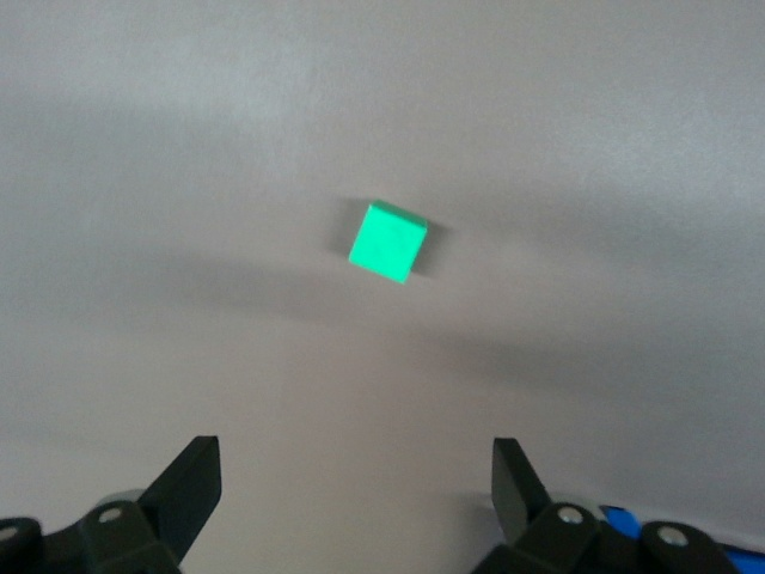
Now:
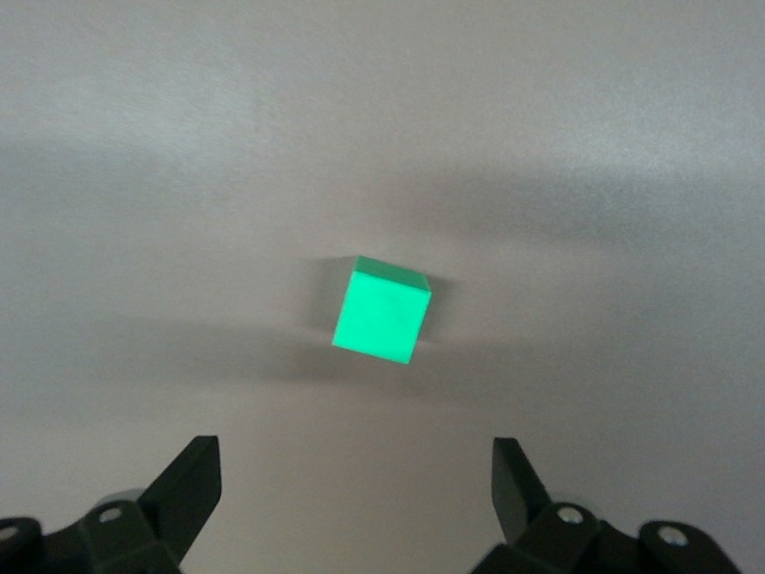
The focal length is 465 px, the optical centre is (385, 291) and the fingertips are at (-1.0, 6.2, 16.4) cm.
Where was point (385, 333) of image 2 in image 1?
[388, 256]
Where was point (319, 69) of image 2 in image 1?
[364, 48]
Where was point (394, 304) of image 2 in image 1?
[398, 234]
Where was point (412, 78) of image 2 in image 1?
[435, 62]
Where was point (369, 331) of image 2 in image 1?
[376, 253]
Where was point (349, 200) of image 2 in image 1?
[375, 153]
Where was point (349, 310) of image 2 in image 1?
[363, 235]
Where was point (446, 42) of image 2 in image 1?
[464, 36]
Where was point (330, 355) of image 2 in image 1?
[343, 279]
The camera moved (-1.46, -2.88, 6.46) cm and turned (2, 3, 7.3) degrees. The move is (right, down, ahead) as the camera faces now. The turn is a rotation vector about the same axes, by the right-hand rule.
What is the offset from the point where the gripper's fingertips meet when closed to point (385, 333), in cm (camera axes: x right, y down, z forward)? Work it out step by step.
Same point in image 1: (388, 256)
Lens distortion: small
With the camera's turn undone = (388, 256) rotated by (-2, -3, -7.3) degrees = (360, 274)
Parallax in y = 274 - 333 = -59 px
Pixels from centre = 274 - 291 = -17 px
Depth = (focal length * move down - pixels from centre * move ahead) / parallax = (465 * (-2.88) - (-17) * 6.46) / (-59) = (-1339.2 - (-109.82)) / (-59) = -1229.38 / (-59) = 20.8 cm
Right of the camera = (x - centre x) * depth / focal length = (385 - 385) * 20.8 / 465 = 0.0 cm
Down from the camera = (y - centre y) * depth / focal length = (333 - 291) * 20.8 / 465 = 1.9 cm
Offset = (right, down, depth) - fingertips = (0.0, 1.9, 20.8) - (-1.0, 6.2, 16.4) = (1.0, -4.3, 4.4) cm
Between the fingers? no
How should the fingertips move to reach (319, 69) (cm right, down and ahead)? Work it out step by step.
Same point in image 1: (364, 48)
Lens distortion: small
With the camera's turn undone = (364, 48) rotated by (-2, -3, -7.3) degrees = (311, 73)
Parallax in x = 311 - 319 = -8 px, too small to triangulate
Depth by eye ~ 21.1 cm
Right of the camera = (x - centre x) * depth / focal length = (319 - 385) * 21.1 / 465 = -3.0 cm
Down from the camera = (y - centre y) * depth / focal length = (69 - 291) * 21.1 / 465 = -10.1 cm
Offset = (right, down, depth) - fingertips = (-3.0, -10.1, 21.1) - (-1.0, 6.2, 16.4) = (-2.0, -16.3, 4.7) cm
Between the fingers? no
